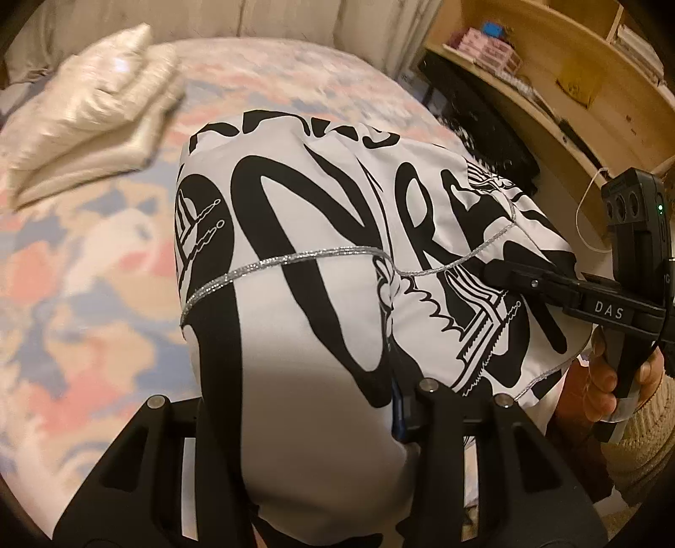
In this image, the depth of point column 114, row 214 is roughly 204 mm.
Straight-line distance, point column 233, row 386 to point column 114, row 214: 269 mm.
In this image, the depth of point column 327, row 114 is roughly 413 mm.
